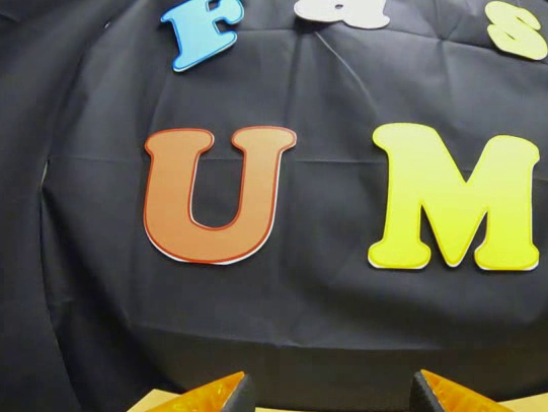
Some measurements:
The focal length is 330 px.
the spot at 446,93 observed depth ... 539 millimeters
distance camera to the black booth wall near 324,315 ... 522 millimeters
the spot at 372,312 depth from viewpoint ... 506 millimeters
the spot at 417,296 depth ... 494 millimeters
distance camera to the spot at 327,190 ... 552 millimeters
